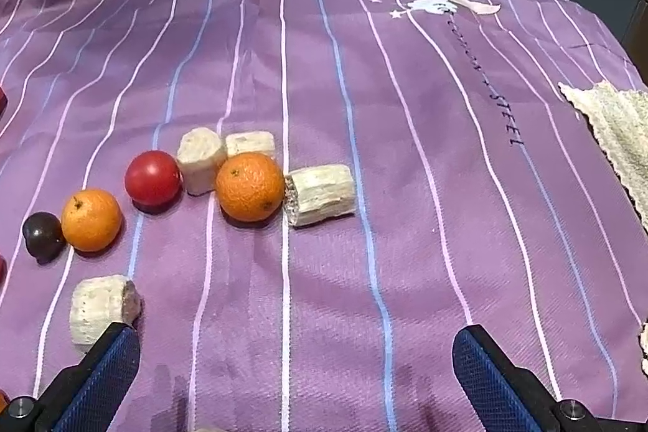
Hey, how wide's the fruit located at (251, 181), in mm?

Looks like 35 millimetres.

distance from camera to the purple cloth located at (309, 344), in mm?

162 millimetres, roughly.

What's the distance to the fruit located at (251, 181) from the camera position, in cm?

About 18.6 centimetres.

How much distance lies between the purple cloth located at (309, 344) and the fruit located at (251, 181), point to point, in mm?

Close to 82 millimetres.

